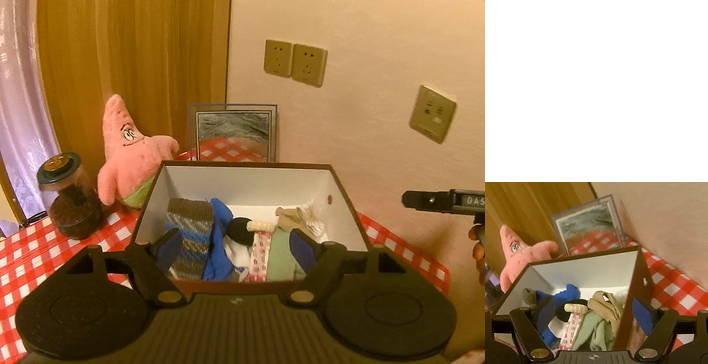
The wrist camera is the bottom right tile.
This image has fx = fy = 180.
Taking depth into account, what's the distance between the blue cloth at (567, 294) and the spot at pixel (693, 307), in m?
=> 0.31 metres.
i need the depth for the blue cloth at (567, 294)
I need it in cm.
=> 49 centimetres.
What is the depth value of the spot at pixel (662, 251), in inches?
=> 18 inches.
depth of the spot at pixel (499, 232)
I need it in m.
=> 0.59 metres.
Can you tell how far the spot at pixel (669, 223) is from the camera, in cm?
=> 34 centimetres.
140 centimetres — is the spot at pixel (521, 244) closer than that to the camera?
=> Yep.
